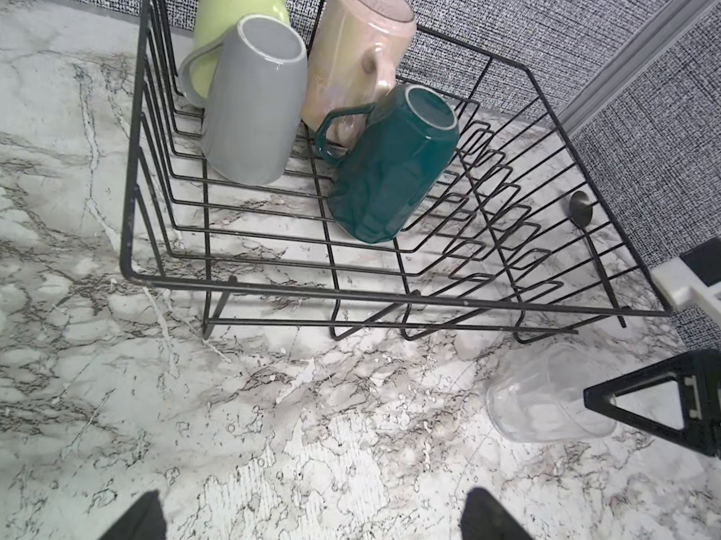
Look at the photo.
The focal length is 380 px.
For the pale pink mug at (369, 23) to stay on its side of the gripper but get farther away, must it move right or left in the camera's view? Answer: right
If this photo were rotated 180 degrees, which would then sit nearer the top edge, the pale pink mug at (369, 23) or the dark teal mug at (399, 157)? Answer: the dark teal mug
